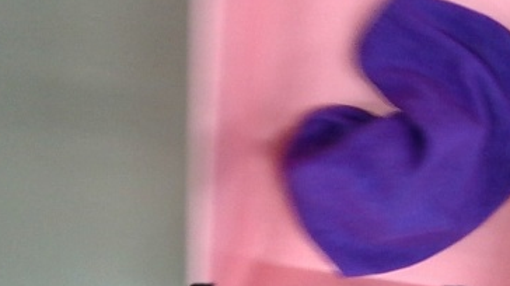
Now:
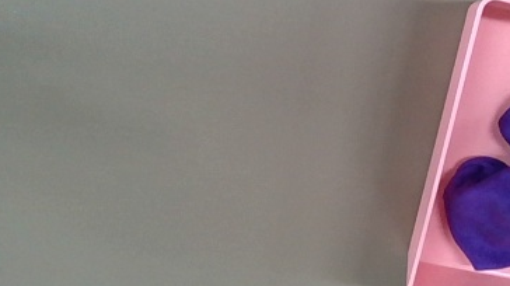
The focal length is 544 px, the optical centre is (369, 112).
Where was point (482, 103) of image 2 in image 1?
[325, 15]
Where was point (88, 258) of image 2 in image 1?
out of view
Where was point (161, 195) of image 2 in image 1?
out of view
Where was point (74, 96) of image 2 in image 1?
out of view
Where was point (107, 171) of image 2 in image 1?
out of view
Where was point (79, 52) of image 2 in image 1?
out of view
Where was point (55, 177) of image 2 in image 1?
out of view
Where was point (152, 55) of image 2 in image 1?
out of view
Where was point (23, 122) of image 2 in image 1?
out of view
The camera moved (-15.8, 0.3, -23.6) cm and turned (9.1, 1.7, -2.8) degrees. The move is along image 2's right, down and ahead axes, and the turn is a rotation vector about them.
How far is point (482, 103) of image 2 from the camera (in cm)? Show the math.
Match in image 1: (325, 15)
Lens distortion: small
Corrected for the turn = (325, 15) rotated by (-9.1, -1.7, 2.8) degrees = (312, 100)
Shift in x = 312 − 482 = -170 px
Pixels from centre = 312 − 369 = -57 px
Depth = (focal length × move right − pixels from centre × move ahead) / shift = (544 × (-15.8) − (-57) × (-23.6)) / (-170) = (-8595.2 − 1345.2) / (-170) = -9940.4 / (-170) = 58.5 cm
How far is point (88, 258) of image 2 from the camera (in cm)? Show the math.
Match in image 1: out of view, so can't triangulate
Depth by eye ≈ 63.7 cm
